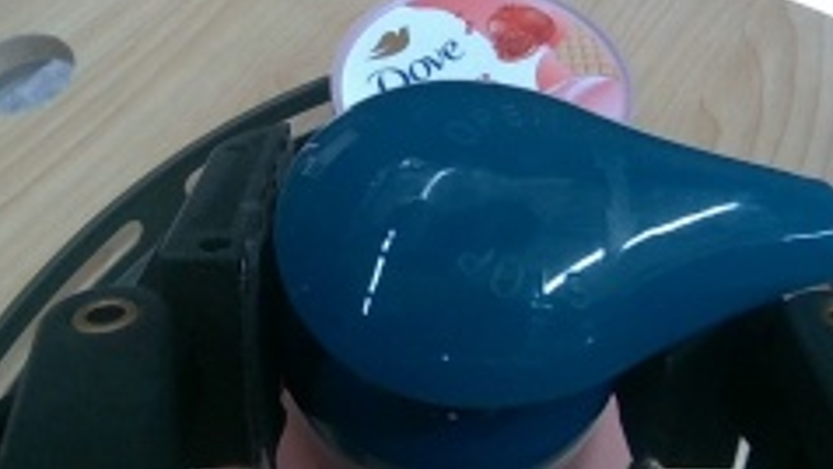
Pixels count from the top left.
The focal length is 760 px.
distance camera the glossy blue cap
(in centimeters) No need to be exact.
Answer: 7 centimetres
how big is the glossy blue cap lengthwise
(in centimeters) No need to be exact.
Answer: 5 centimetres
